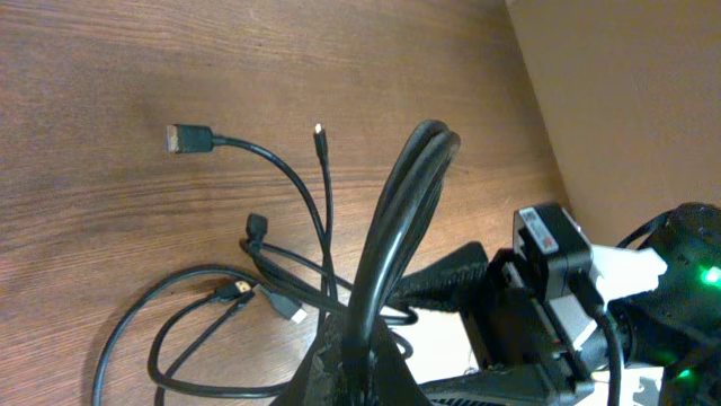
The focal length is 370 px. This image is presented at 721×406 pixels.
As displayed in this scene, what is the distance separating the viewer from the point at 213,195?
1.131ft

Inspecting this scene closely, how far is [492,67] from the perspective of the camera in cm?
76.7

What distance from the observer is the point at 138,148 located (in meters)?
0.31

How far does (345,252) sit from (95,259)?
236 millimetres

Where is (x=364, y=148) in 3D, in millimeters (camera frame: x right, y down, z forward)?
(4, -72, 480)

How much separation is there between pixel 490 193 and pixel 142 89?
537 mm

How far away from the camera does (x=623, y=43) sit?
28.76 inches

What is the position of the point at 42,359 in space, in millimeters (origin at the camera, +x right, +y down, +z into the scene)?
(-218, 106, 247)

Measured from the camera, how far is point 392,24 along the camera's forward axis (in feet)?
1.91

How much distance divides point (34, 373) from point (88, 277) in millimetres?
66

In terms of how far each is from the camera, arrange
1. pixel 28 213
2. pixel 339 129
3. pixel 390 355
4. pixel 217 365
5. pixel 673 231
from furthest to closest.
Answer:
pixel 339 129, pixel 217 365, pixel 28 213, pixel 673 231, pixel 390 355

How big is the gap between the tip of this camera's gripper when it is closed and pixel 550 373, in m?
0.15

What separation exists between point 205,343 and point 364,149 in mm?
289

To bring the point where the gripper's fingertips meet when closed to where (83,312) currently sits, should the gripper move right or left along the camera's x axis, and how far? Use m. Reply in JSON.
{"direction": "left", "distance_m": 0.203}

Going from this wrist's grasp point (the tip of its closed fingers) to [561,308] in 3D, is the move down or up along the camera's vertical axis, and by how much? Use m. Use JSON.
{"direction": "down", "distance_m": 0.025}

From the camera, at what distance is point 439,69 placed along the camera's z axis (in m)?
0.64

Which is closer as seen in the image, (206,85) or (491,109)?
(206,85)

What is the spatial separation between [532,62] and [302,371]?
3.213 feet

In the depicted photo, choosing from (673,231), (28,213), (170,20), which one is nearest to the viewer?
(673,231)

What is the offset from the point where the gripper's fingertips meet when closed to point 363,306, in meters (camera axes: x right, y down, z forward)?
(0.001, -0.013, -0.022)

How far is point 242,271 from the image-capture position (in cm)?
34.5

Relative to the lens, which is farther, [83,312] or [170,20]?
[170,20]

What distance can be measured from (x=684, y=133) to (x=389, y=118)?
1.935 feet

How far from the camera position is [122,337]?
0.907ft

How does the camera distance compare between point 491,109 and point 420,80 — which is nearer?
point 420,80

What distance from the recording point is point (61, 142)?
28.1 cm

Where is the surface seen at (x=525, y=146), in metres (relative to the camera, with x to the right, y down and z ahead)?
(0.348, -0.122, 0.773)
